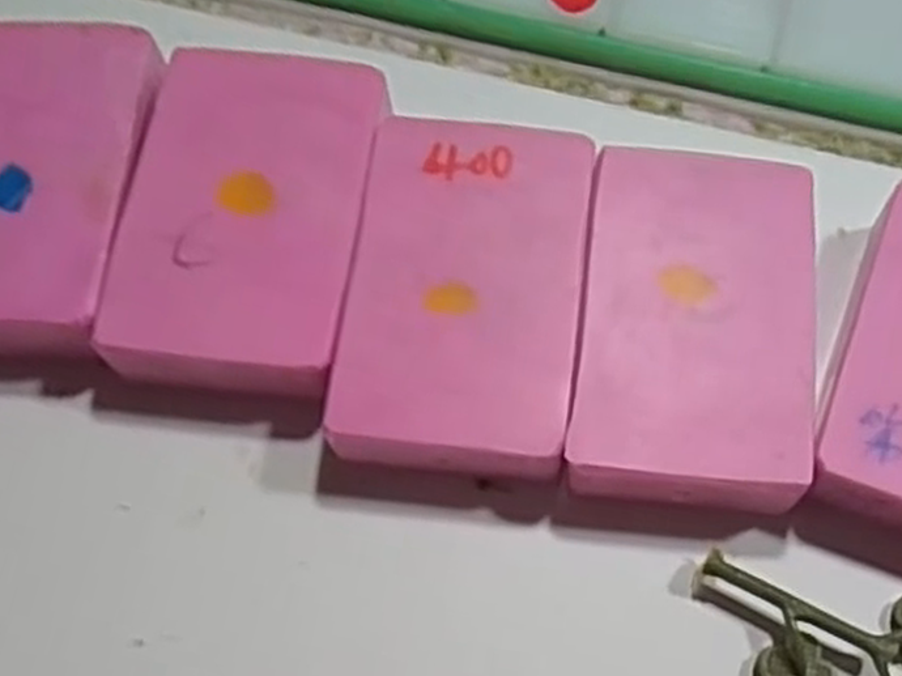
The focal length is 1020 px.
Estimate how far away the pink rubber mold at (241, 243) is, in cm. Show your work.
Edges: (281, 54), (201, 388)
Actual size ≈ 6.9 cm
Apparent size = sqrt((281 - 201)^2 + (388 - 54)^2) = 343 px
Distance from the camera = focal length * actual size / apparent size = 1020 * 6.9 / 343 = 20.5 cm
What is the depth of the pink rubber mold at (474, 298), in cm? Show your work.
Edges: (477, 124), (440, 470)
Actual size ≈ 6.9 cm
Apparent size = sqrt((477 - 440)^2 + (470 - 124)^2) = 348 px
Distance from the camera = focal length * actual size / apparent size = 1020 * 6.9 / 348 = 20.2 cm
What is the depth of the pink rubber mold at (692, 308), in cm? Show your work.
Edges: (689, 151), (689, 504)
Actual size ≈ 7.0 cm
Apparent size = 504 - 151 = 353 px
Distance from the camera = focal length * actual size / apparent size = 1020 * 7.0 / 353 = 20.2 cm
